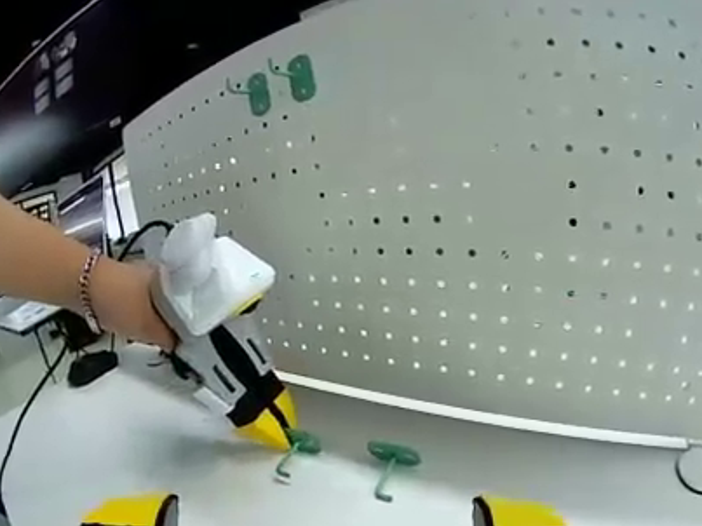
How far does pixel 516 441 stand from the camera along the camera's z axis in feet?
0.865

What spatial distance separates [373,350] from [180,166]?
31.8 cm

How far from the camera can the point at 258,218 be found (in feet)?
1.214

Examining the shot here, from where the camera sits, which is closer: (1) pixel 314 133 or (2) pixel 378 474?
(2) pixel 378 474

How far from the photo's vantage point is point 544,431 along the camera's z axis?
0.873 ft

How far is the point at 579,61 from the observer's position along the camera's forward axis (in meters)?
0.190

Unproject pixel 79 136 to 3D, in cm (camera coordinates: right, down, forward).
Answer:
(-54.7, -29.5, 58.4)

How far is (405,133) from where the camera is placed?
0.893 feet

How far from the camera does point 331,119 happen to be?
29.9cm

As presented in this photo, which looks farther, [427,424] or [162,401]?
[162,401]

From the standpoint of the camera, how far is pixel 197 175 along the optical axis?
1.314 feet

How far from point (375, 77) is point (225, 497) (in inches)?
13.97

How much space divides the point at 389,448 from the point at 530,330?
145 millimetres

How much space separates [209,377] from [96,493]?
174mm

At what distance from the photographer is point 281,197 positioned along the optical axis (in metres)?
0.348

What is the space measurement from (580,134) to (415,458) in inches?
10.57

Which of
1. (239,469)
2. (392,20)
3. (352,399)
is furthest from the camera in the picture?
(352,399)

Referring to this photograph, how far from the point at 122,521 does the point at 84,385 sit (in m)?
0.538

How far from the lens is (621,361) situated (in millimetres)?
222

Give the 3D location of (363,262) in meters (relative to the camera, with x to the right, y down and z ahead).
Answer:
(0.011, -0.001, 0.322)

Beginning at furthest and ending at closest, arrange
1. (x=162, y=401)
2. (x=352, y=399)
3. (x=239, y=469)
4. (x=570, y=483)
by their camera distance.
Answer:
(x=162, y=401), (x=352, y=399), (x=239, y=469), (x=570, y=483)

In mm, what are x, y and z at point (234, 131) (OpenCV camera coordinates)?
(-117, -141, 355)

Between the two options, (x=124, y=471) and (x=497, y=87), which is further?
(x=124, y=471)
